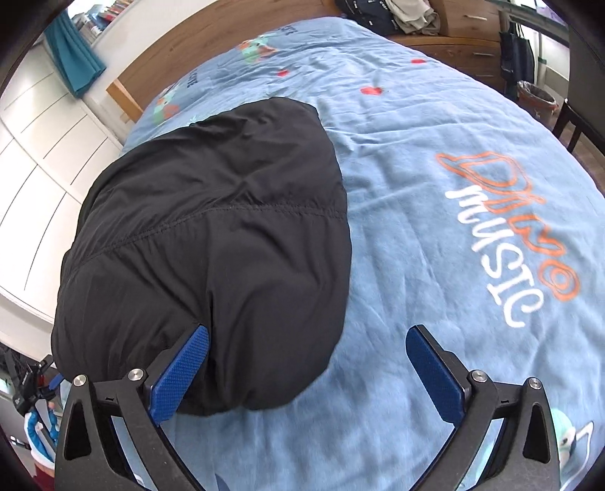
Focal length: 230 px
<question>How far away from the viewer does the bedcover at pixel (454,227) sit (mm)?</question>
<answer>176</answer>
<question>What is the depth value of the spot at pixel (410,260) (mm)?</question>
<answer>181</answer>
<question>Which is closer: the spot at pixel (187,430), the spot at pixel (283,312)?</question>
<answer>spot at pixel (283,312)</answer>
